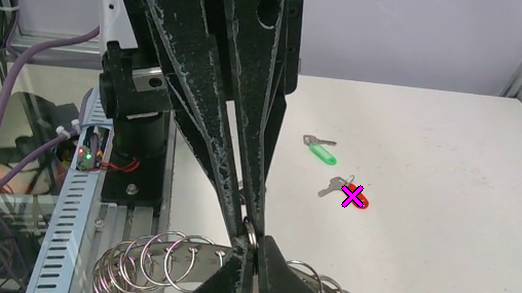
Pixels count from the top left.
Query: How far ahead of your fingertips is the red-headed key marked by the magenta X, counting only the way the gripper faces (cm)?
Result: 26.1 centimeters
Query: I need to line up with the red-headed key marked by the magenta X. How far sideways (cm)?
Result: Right by 12.5 centimeters
